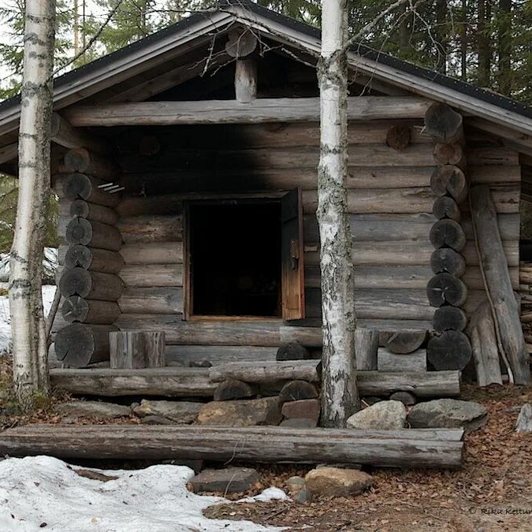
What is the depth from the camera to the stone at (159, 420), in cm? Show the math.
Opposite edges: (141, 419), (177, 422)
Actual span parallel to the image plane: about 40.1 cm
Span in the image = sqrt((177 - 141)^2 + (422 - 419)^2) = 36 px
Focal length: about 710 px
Distance from the camera = focal length * actual span / span in the image = 710 * 40.1 / 36 = 790.9 cm
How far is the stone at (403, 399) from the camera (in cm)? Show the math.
Opposite edges: (391, 393), (415, 403)
Actual span parallel to the image plane: about 27.6 cm
Span in the image = sqrt((415 - 391)^2 + (403 - 393)^2) = 26 px
Distance from the camera = focal length * actual span / span in the image = 710 * 27.6 / 26 = 753.7 cm
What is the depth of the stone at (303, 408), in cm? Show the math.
Opposite edges: (281, 408), (320, 410)
Actual span parallel to the image plane: about 40.1 cm
Span in the image = sqrt((320 - 281)^2 + (410 - 408)^2) = 39 px
Distance from the camera = focal length * actual span / span in the image = 710 * 40.1 / 39 = 730.0 cm
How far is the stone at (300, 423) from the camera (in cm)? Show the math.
Opposite edges: (280, 423), (317, 423)
Actual span parallel to the image plane: about 37.6 cm
Span in the image = 317 - 280 = 37 px
Distance from the camera = focal length * actual span / span in the image = 710 * 37.6 / 37 = 721.5 cm
